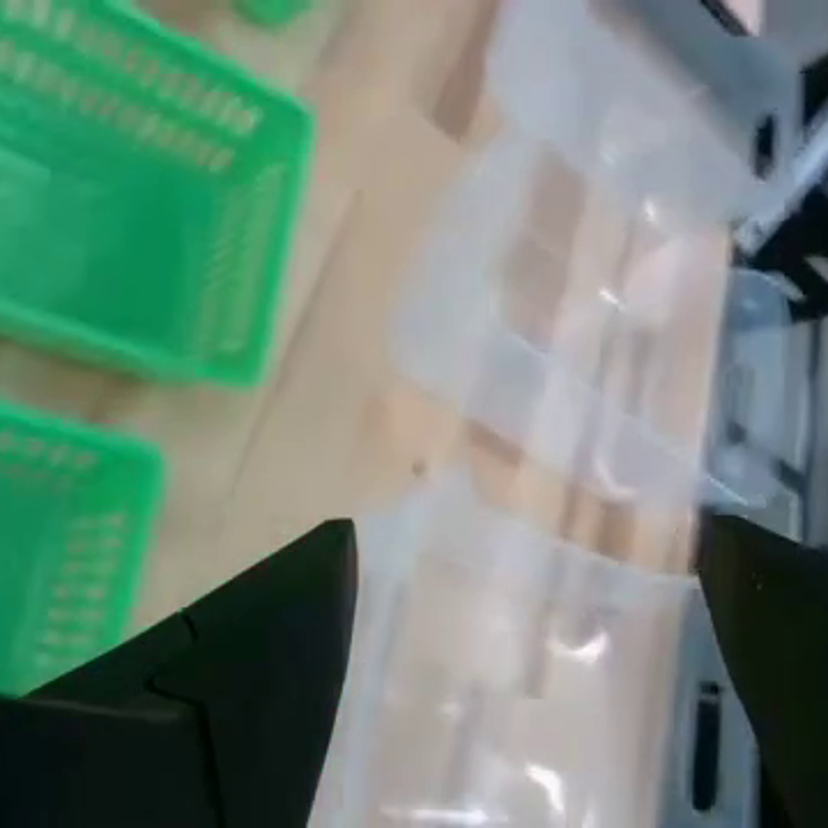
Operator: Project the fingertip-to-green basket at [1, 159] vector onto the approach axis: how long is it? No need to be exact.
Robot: Around 18 cm
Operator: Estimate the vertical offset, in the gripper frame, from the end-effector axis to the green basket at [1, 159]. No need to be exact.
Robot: Up: 5 cm
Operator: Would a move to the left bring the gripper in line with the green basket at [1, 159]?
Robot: Yes
